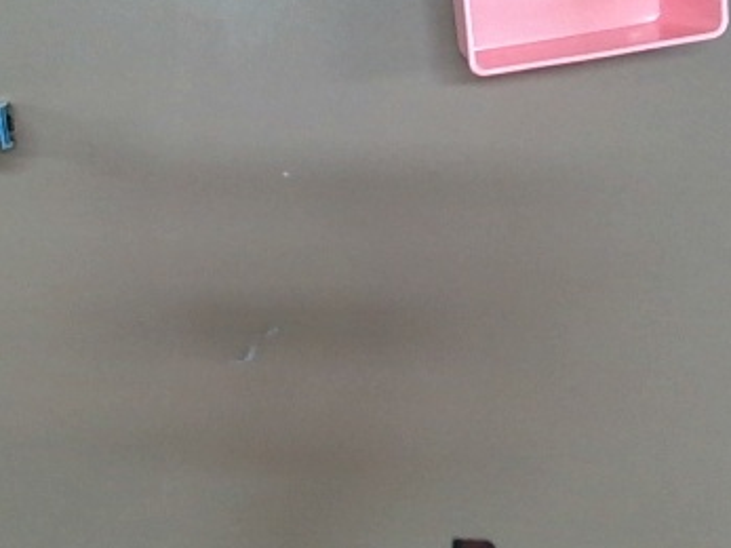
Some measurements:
Prompt: Estimate the camera's range to the spot at pixel (725,188). (Unit: millimeters) A rough figure will do. Just the number.
Response: 579

Prompt: I want to know how far the spot at pixel (599,150) is from the camera. (Unit: millimeters) A rough figure will do. Just the number.
Response: 564

Prompt: is the camera less than 300 millimetres away from the spot at pixel (87,294)
Yes or no?
Response: No

Prompt: need distance the spot at pixel (251,418) to the spot at pixel (666,473)
(Unit: millimeters) A rough figure will do. Just the number.
Response: 314

Prompt: So is the spot at pixel (251,418) further from the camera than 200 millimetres, would you say? Yes or no?
Response: Yes

